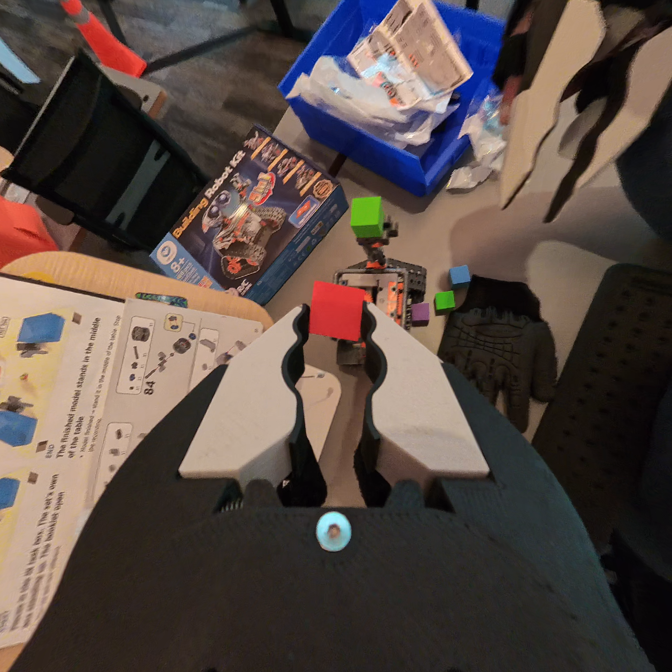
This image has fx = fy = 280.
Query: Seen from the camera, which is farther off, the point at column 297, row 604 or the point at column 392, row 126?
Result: point at column 392, row 126
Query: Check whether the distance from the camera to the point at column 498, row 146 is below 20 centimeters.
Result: no
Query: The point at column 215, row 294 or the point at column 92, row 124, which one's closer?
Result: point at column 215, row 294
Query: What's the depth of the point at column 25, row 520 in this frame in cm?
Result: 22.4
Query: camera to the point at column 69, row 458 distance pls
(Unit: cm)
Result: 23.6
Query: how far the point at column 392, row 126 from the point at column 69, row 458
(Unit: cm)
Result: 54.3
